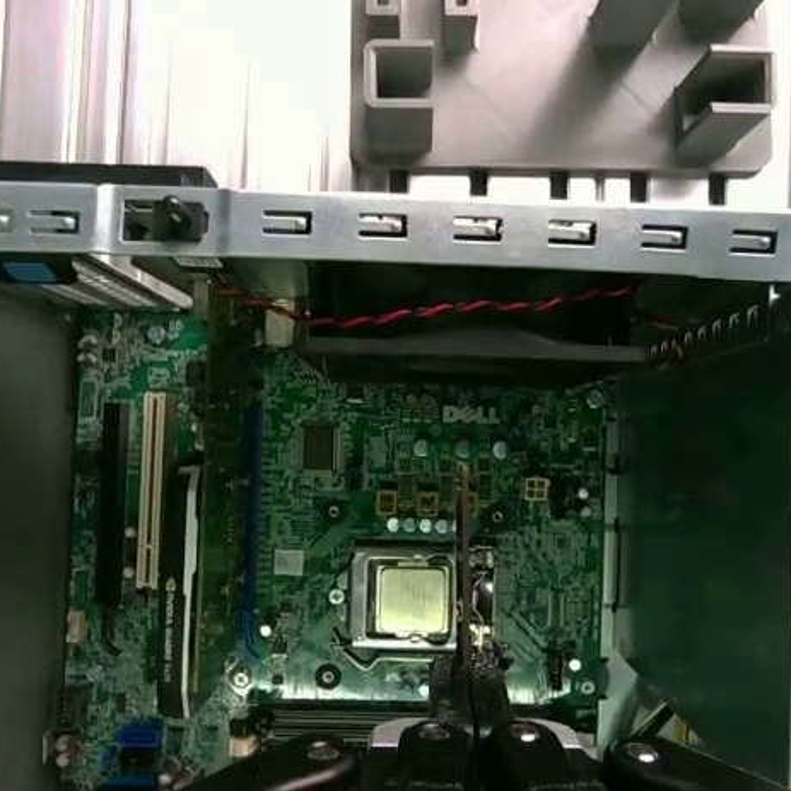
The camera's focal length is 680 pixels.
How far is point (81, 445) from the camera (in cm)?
30.7
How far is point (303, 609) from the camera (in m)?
0.31
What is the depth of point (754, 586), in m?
0.19
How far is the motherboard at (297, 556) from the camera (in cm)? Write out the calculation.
Physical size ≈ 24.3 cm
Edge pixels: (71, 551), (602, 563)
Size in pixels = sqrt((602 - 71)^2 + (563 - 551)^2) = 531 px
Depth = focal length * physical size / size in pixels = 680 * 24.3 / 531 = 31.1 cm
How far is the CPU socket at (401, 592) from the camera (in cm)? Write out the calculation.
Physical size ≈ 4.8 cm
Edge pixels: (401, 544), (401, 650)
Size in pixels = 650 - 544 = 106 px
Depth = focal length * physical size / size in pixels = 680 * 4.8 / 106 = 30.8 cm
